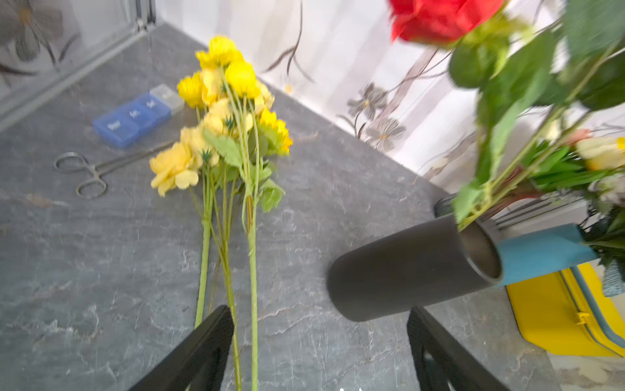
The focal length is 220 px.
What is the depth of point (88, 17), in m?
0.355
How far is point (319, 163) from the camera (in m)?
0.460
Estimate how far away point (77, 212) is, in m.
0.235
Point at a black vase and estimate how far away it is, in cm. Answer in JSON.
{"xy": [430, 264], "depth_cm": 21.1}
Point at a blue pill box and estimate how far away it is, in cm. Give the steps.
Pixel: (133, 120)
Edge pixels: (102, 137), (179, 96)
Span in pixels = √((179 - 102)² + (137 - 96)²) = 87 px
Physical span ≈ 11.5 cm
Depth = focal length · physical span / span in pixels = 220 · 11.5 / 87 = 29.1 cm
